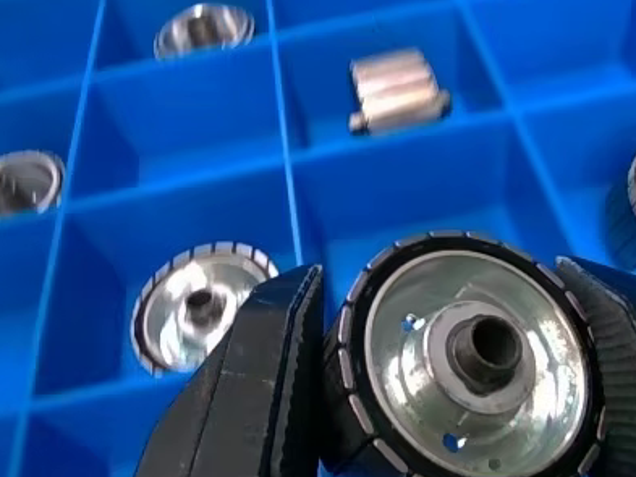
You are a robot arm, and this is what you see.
When pixel <450, 41> and pixel <601, 451> are compared by camera distance, the farther is pixel <450, 41>.
The extra depth of pixel <254, 60> over pixel <379, 375> is 10 centimetres.
Between pixel <601, 451> and pixel <308, 228>, the distance is 9 centimetres.
